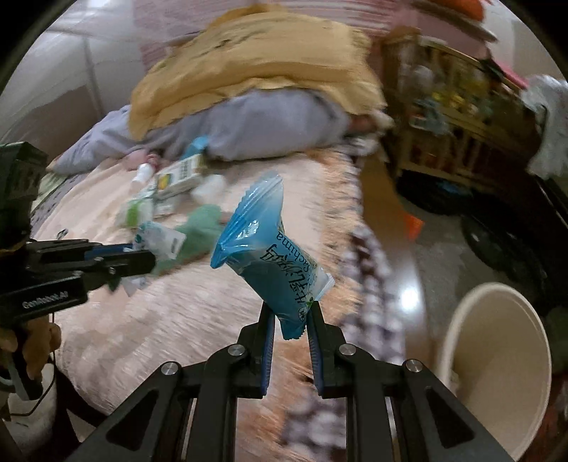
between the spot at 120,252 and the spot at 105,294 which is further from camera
spot at 105,294
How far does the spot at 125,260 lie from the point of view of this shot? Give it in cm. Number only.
12.4
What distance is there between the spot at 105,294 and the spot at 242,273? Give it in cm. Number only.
31.4
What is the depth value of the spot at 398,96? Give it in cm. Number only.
71.1
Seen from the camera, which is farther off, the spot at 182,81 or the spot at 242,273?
spot at 182,81
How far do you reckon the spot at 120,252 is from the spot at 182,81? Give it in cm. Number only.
45.2
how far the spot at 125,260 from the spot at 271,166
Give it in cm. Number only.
31.0
